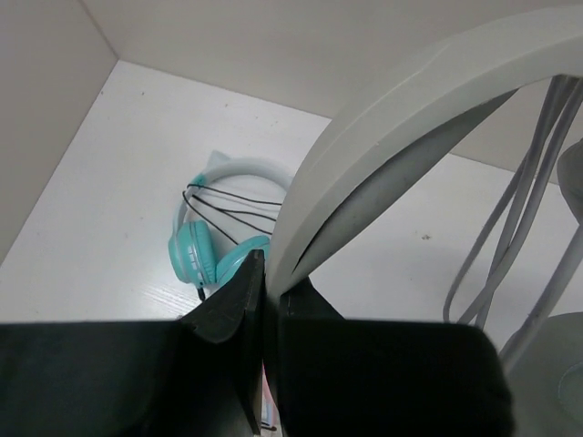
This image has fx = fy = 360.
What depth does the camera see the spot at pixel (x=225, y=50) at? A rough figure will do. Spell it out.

Fifty centimetres.

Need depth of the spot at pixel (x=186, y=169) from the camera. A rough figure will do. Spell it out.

Fifty-five centimetres.

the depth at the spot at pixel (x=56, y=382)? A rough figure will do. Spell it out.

Three centimetres.

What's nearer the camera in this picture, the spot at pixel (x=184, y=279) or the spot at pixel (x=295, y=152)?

The spot at pixel (x=184, y=279).

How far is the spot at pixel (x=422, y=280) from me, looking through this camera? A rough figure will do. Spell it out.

Fifty centimetres.

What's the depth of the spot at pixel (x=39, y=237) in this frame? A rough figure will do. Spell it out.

Fifty-two centimetres.

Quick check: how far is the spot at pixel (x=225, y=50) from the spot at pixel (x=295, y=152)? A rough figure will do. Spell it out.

Eighteen centimetres.

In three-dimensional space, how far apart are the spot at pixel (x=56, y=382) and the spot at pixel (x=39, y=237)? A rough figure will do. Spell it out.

Sixty-one centimetres.

